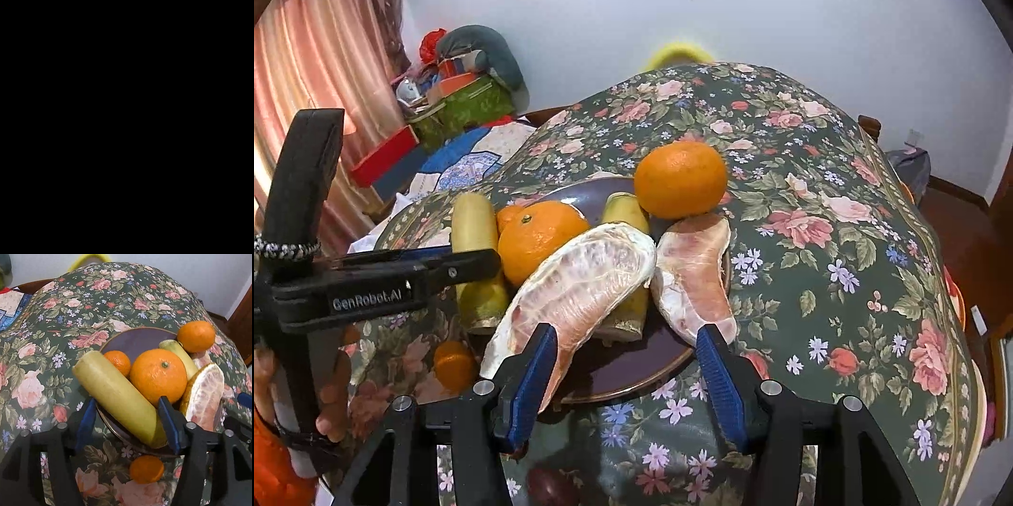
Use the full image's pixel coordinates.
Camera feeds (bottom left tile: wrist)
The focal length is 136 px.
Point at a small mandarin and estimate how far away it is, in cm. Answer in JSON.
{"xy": [119, 362], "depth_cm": 14.4}
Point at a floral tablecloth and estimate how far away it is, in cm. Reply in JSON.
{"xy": [39, 354], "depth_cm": 16.3}
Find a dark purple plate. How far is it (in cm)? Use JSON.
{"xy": [138, 341], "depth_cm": 20.8}
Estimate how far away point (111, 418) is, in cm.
13.0
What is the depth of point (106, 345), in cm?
18.4
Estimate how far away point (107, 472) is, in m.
0.11
